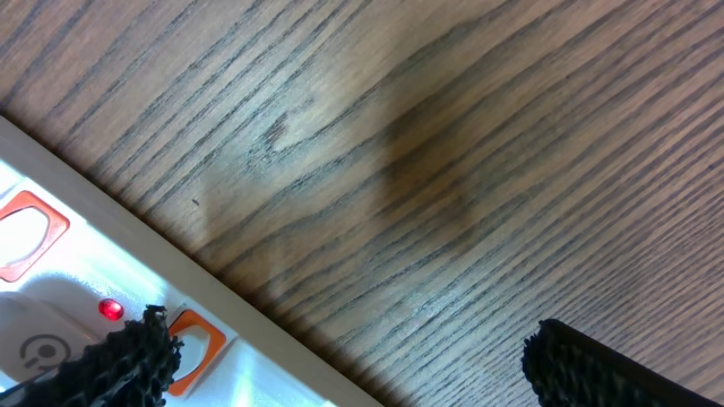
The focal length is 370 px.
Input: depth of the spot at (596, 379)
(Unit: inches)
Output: Approx. 2.8 inches
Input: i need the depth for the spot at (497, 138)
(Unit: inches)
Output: Approx. 4.5 inches
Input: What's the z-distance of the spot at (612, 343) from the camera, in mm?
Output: Approx. 131 millimetres
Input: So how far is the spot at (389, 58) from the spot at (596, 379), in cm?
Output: Approx. 9.4 centimetres
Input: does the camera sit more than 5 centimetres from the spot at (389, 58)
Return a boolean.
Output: True
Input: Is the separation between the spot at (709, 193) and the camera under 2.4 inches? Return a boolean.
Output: False
